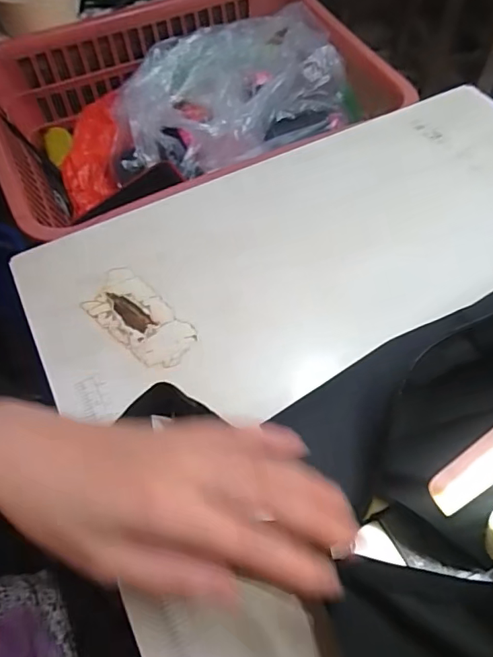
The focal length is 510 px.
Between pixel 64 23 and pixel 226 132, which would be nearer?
pixel 226 132

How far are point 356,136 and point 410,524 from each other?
391mm

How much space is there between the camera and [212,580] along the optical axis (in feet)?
0.71

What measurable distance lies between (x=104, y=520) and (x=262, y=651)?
0.466 ft

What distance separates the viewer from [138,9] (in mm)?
725

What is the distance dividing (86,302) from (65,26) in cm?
46.4

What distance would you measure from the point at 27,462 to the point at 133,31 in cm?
69.4

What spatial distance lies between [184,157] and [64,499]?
0.50 meters

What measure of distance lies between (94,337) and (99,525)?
231 mm

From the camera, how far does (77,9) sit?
71.5 centimetres

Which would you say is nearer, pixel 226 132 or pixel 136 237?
pixel 136 237

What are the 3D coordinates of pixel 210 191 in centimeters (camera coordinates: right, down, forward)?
(-3.5, -13.2, 50.2)

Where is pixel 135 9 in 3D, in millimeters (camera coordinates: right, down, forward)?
(-153, -440, 721)

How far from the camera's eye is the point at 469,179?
1.625 ft

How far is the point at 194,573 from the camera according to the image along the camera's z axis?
21.5 cm

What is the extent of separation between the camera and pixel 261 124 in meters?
0.63

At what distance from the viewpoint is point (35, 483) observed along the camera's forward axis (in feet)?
0.70

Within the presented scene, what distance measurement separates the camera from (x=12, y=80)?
696mm

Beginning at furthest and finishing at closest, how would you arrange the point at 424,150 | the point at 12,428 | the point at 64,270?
1. the point at 424,150
2. the point at 64,270
3. the point at 12,428

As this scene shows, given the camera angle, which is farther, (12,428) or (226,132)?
(226,132)

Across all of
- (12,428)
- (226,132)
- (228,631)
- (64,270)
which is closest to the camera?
(12,428)

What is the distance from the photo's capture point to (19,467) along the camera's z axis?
219mm

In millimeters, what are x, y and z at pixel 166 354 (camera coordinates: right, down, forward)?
(-63, 21, 398)
